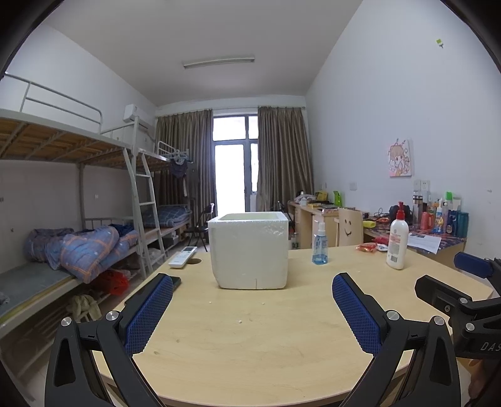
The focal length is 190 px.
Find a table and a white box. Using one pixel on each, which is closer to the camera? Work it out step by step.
Table: at (250, 344), depth ~ 24.5 cm
White box: at (249, 250), depth ~ 41.0 cm
Comparison: 24.5 < 41.0
Closer to the camera: table
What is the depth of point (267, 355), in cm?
22.1
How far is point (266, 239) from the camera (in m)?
0.405
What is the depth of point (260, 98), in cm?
361.7
